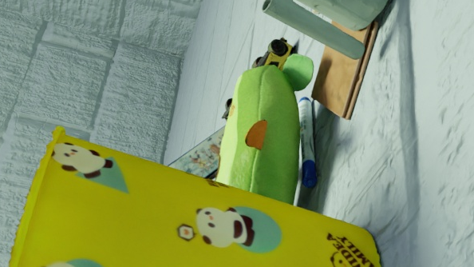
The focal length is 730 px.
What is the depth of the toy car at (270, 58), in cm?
102.5
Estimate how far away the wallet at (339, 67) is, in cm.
75.0
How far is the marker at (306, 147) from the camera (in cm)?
82.2
